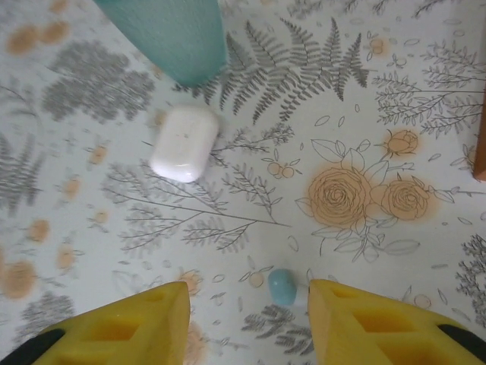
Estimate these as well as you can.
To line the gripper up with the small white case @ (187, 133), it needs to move 41 millimeters left.
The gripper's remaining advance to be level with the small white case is 139 millimeters.
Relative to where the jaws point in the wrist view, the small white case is 13 millimeters up.
